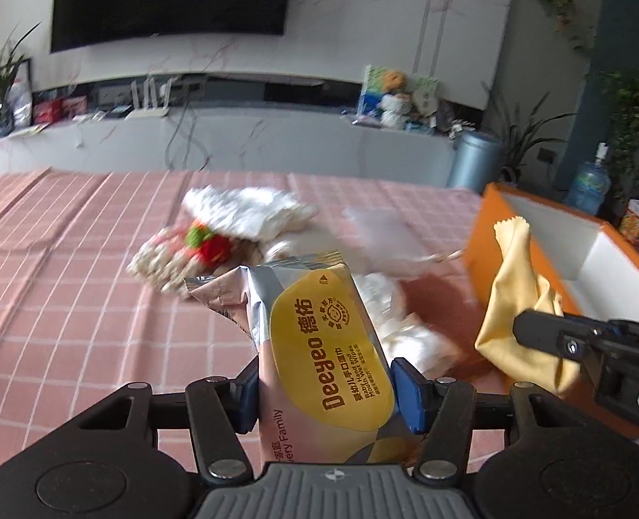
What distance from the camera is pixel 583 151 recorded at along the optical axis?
199.7cm

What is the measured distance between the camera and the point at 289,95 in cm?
171.4

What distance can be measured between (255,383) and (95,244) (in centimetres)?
40.3

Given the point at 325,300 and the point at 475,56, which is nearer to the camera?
the point at 325,300

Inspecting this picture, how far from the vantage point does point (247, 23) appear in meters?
1.375

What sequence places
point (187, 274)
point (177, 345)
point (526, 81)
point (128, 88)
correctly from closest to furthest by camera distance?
point (177, 345), point (187, 274), point (128, 88), point (526, 81)

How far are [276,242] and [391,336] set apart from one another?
0.402 feet

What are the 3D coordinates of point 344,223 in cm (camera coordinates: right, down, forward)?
(3.7, -5.4, 52.3)

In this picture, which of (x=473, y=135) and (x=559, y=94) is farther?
(x=559, y=94)

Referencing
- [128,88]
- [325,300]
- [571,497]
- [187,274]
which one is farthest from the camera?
[128,88]

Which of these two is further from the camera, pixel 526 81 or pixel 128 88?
pixel 526 81

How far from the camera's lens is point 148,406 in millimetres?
79

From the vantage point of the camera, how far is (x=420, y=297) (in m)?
0.340

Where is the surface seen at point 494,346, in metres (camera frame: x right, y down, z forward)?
(0.086, 0.042, 0.158)

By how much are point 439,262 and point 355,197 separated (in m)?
0.230

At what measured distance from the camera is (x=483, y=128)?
1.899 m

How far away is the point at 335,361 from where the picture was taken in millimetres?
128

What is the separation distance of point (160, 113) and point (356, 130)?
0.935 m

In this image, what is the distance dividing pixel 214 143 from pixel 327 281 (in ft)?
5.152

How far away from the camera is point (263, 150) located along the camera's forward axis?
1595mm

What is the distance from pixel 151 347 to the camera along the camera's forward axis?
287mm

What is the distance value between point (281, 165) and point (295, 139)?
5.69 inches

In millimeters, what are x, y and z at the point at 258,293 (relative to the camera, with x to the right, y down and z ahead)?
(-23, 13, 134)
